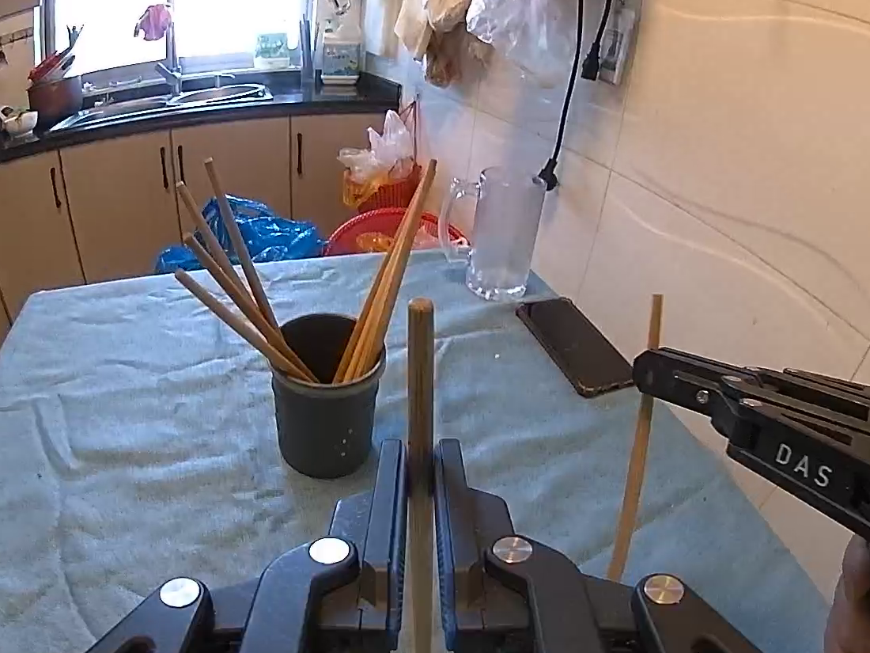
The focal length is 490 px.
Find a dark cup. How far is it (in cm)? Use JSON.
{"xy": [321, 420], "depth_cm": 31.9}
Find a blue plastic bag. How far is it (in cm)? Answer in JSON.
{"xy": [273, 237], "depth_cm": 79.6}
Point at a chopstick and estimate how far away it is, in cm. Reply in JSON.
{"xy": [277, 359], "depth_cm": 28.8}
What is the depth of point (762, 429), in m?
0.116
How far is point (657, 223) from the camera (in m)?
0.599
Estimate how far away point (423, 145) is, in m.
1.290
